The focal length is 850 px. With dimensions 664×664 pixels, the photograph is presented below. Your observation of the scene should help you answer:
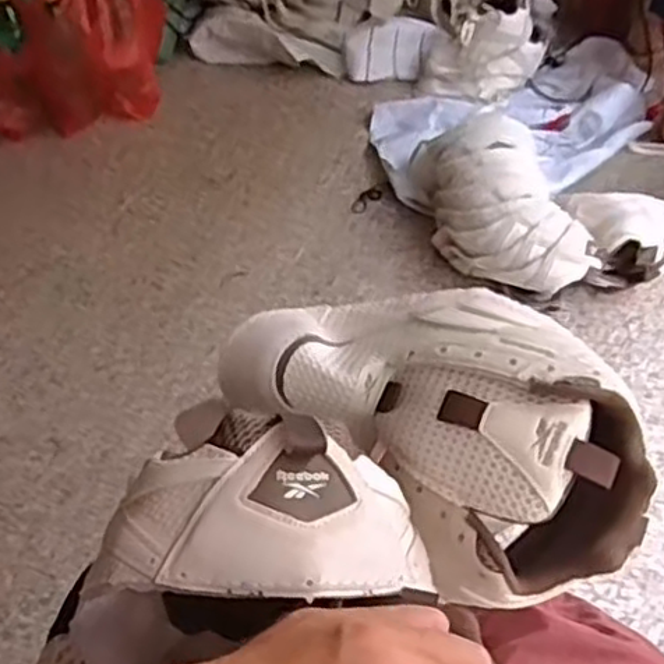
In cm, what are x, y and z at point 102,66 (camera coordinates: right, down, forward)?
(-42.1, -47.7, 160.5)

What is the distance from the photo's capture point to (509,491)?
374mm

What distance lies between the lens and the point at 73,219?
1443 mm

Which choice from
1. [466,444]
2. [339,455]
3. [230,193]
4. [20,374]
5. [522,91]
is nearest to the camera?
[339,455]

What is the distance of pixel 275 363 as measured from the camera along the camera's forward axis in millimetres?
417

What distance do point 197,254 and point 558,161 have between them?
62.6 cm

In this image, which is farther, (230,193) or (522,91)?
(522,91)

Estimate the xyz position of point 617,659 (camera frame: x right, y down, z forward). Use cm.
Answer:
(16.5, 18.9, 48.0)

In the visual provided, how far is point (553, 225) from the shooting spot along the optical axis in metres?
1.204

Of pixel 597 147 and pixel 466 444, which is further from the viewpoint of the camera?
pixel 597 147

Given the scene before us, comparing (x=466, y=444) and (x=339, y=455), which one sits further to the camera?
(x=466, y=444)

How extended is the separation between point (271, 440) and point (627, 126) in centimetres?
141.3

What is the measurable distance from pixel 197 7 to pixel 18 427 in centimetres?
117.7

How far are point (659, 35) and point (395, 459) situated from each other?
4.978ft

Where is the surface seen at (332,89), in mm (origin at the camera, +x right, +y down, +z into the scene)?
(-3, -464, 1752)

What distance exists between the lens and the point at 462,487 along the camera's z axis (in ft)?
1.251

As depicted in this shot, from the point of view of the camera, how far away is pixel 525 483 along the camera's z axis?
1.219 ft

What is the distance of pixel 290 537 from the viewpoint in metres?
0.323

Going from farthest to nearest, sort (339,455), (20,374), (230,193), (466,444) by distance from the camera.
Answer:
(230,193), (20,374), (466,444), (339,455)

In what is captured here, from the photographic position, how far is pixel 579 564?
0.399 metres

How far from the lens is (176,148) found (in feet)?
5.325

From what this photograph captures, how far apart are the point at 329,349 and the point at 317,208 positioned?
106.5cm

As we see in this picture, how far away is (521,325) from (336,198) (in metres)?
1.102
